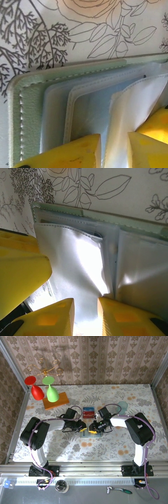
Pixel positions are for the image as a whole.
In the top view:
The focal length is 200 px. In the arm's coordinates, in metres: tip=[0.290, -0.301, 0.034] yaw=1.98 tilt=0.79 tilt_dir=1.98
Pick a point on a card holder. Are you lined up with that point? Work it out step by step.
Card holder: pixel (16, 116)
Spot straight below the gripper: (100, 132)
Offset right in the picture: about -0.033 m
Offset up in the picture: about 0.026 m
Picture right, in the arm's axes = (cos(yaw), sin(yaw)) = (cos(1.98), sin(1.98)) = (-0.398, 0.917)
Picture up, in the arm's axes = (-sin(yaw), cos(yaw)) = (-0.917, -0.398)
Move = offset right * picture right + offset up * picture up = -0.033 * (-0.398, 0.917) + 0.026 * (-0.917, -0.398) = (-0.011, -0.041) m
Goal = tip + move = (0.290, -0.301) + (-0.011, -0.041) = (0.279, -0.342) m
Length of the move = sqrt((-0.011)^2 + (-0.041)^2) = 0.042 m
Lined up (within 0.02 m)? 0.042 >= 0.02, so no
